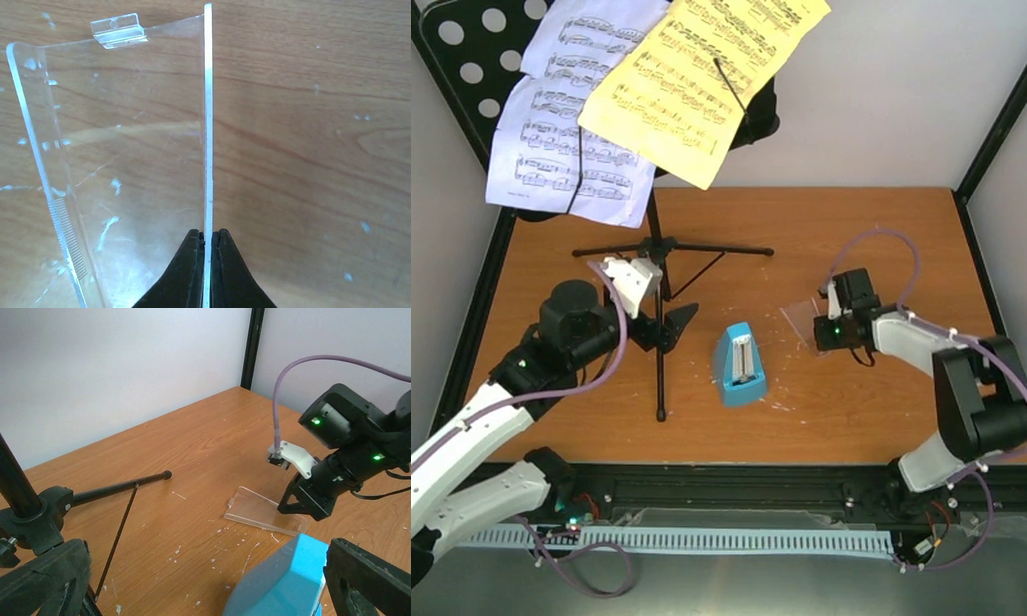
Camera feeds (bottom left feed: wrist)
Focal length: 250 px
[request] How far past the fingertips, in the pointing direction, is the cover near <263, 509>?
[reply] 33 cm.
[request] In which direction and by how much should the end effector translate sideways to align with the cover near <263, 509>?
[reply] 11 cm to the right.
